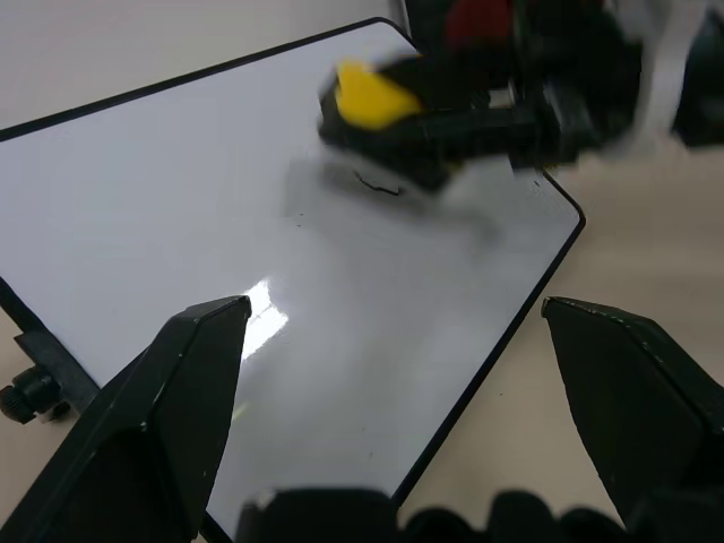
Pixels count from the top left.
- How far is the spot at 608,405 to the spot at 470,273? I need it in centimetres. Digits only.
= 15
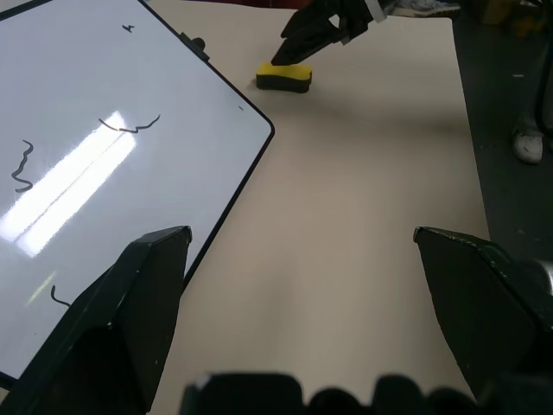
- How far is the spot at 214,276 to the spot at 259,251? I need it in centimetres. Digits only.
= 4
